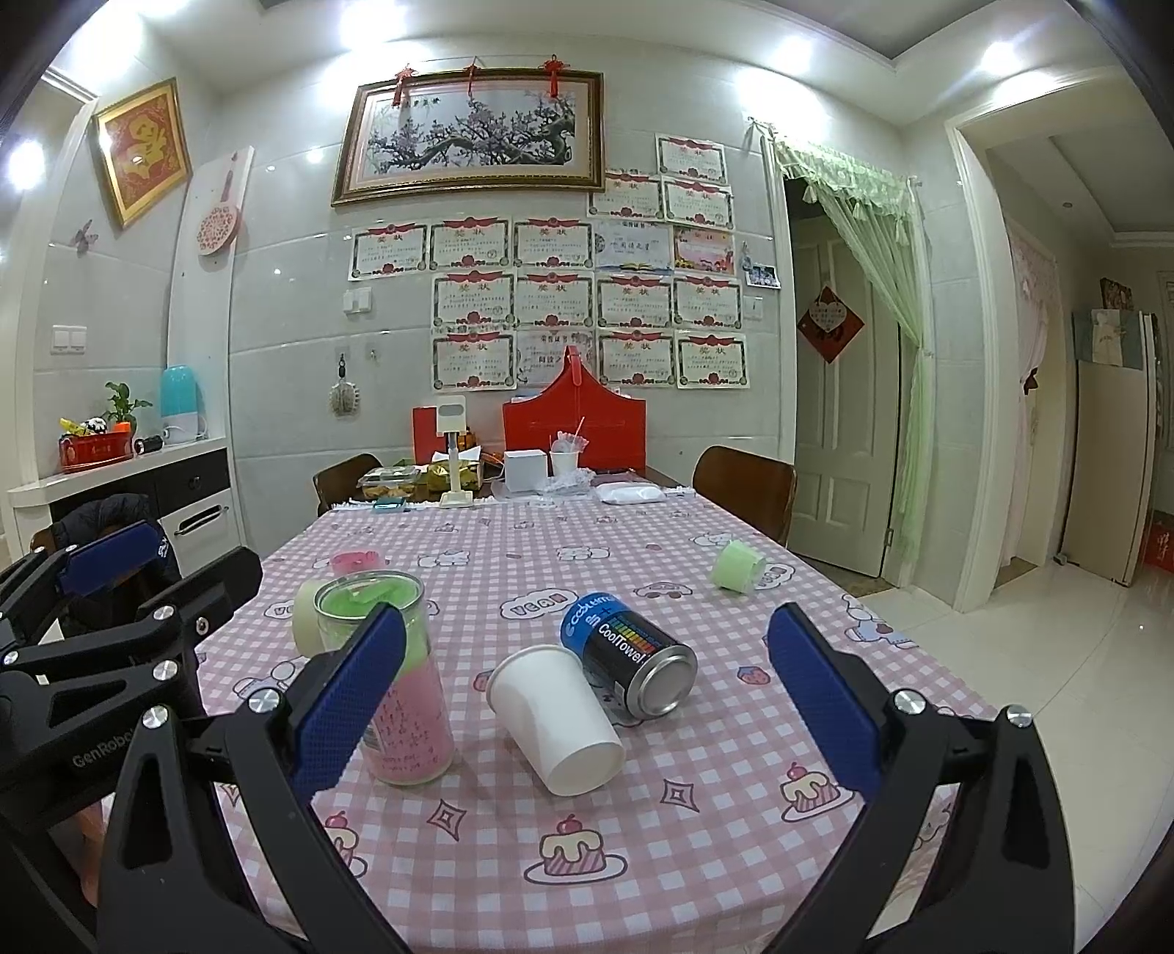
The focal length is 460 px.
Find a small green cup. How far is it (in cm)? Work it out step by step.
Position in the image: (737, 566)
Endpoints: (728, 590), (750, 546)
Size in pixels = √((750 - 728)² + (590 - 546)²) = 49 px
Physical size ≈ 5.8 cm
Depth = focal length · physical size / size in pixels = 460 · 5.8 / 49 = 54.4 cm
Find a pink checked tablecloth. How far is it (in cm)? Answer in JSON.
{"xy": [660, 829], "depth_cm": 20.6}
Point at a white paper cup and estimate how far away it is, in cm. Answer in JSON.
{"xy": [556, 718], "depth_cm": 24.5}
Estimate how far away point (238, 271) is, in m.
1.202
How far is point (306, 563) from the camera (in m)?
0.608
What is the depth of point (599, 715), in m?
0.252
